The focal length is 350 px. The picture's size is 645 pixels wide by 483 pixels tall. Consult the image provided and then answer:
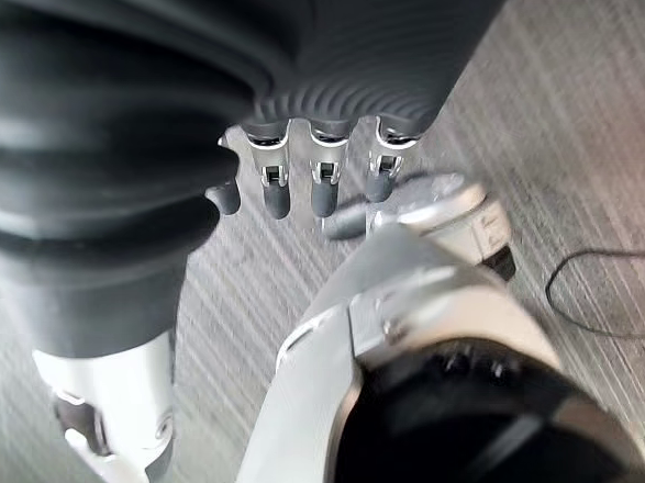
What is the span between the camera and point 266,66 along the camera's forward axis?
6.5 centimetres

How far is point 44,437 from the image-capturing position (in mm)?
724

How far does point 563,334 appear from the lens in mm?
643

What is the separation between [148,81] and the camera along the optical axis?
0.05 m

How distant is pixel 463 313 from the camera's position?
0.542 feet

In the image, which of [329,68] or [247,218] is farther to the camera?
[247,218]

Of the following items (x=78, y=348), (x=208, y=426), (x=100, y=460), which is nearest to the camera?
(x=78, y=348)

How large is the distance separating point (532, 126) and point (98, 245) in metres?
0.65

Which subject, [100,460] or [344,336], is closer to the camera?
[100,460]

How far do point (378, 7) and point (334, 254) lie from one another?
0.57 metres

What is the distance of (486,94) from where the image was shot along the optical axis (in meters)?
0.55

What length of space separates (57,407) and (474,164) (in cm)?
60.3

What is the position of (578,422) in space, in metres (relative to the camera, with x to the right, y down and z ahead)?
(0.088, 0.063, 0.123)

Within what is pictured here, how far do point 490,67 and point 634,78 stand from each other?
207 mm

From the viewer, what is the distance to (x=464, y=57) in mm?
93

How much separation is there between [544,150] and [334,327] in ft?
1.80

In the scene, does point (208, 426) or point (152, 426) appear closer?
point (152, 426)

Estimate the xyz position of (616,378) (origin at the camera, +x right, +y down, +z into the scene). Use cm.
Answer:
(53.8, 25.2, 65.9)

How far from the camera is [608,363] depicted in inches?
25.74

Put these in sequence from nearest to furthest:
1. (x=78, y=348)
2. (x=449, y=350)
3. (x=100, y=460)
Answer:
(x=78, y=348) → (x=100, y=460) → (x=449, y=350)

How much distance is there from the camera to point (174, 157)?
0.06 m

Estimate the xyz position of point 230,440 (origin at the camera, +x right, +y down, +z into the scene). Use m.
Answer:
(-0.200, 0.432, 0.714)

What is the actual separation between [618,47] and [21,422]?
131.5 centimetres
